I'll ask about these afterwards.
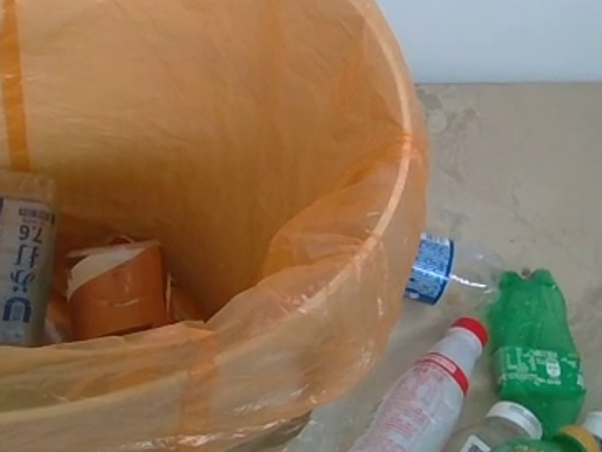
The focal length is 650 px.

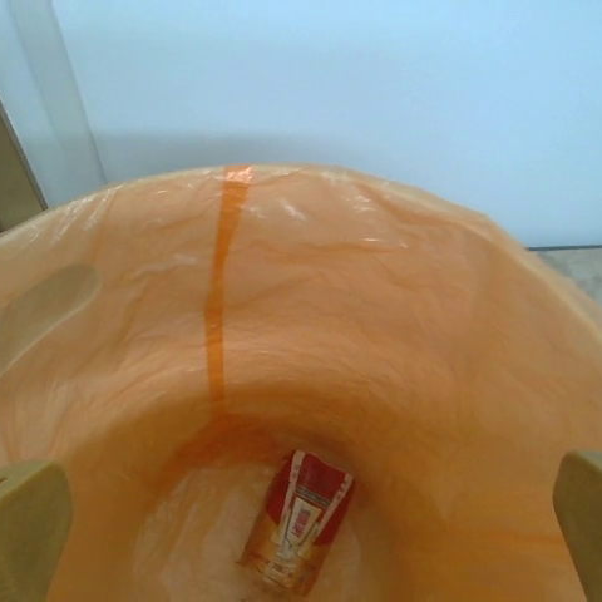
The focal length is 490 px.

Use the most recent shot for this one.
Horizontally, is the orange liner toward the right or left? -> Right
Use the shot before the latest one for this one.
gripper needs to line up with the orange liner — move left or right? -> Left
